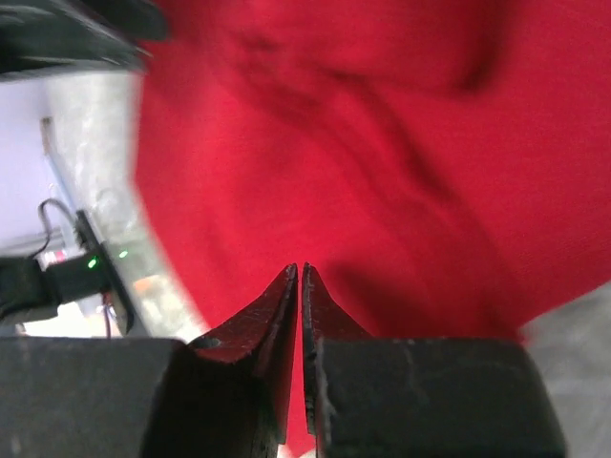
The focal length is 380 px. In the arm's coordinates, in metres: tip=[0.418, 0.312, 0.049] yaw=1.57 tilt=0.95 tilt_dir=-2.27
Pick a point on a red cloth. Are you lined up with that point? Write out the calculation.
Red cloth: at (412, 147)
Spot straight below the gripper: (330, 261)
Offset right in the picture ≈ 0.035 m
Offset up in the picture ≈ 0.050 m
Picture right, in the arm's axes = (cos(yaw), sin(yaw)) = (cos(1.57), sin(1.57)) = (0.001, 1.000)
Picture up, in the arm's axes = (-sin(yaw), cos(yaw)) = (-1.000, 0.001)
Move = offset right · picture right + offset up · picture up = 0.035 · (0.001, 1.000) + 0.050 · (-1.000, 0.001) = (-0.050, 0.035) m
New position = tip + move = (0.418, 0.312) + (-0.050, 0.035) = (0.368, 0.347) m
Distance to move = √((-0.050)² + 0.035²) = 0.061 m
Lined up (within 0.02 m)? 0.061 ≥ 0.02, so no
